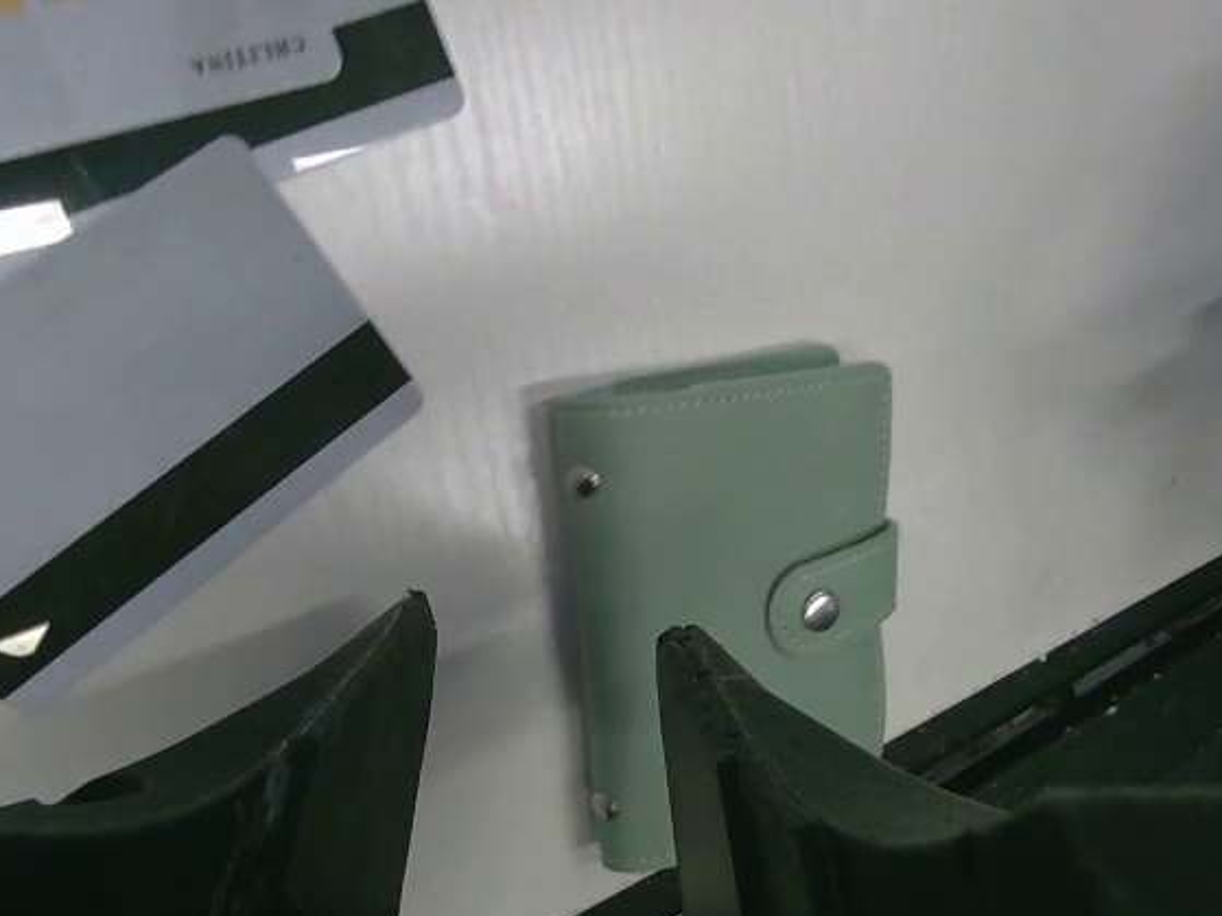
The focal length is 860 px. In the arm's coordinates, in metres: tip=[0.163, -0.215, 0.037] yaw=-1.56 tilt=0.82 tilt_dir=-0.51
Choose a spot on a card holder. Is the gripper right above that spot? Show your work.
Card holder: at (724, 492)
Spot straight below the gripper: (489, 608)
Offset right in the picture: about 0.046 m
Offset up in the picture: about 0.022 m
Picture right, in the arm's axes = (cos(yaw), sin(yaw)) = (cos(-1.56), sin(-1.56)) = (0.011, -1.000)
Picture up, in the arm's axes = (-sin(yaw), cos(yaw)) = (1.000, 0.011)
Move = offset right * picture right + offset up * picture up = 0.046 * (0.011, -1.000) + 0.022 * (1.000, 0.011) = (0.023, -0.046) m
Target = tip + move = (0.163, -0.215) + (0.023, -0.046) = (0.186, -0.261) m
Distance to move = sqrt(0.023^2 + (-0.046)^2) = 0.051 m
Lined up (within 0.02 m)? 0.051 >= 0.02, so no
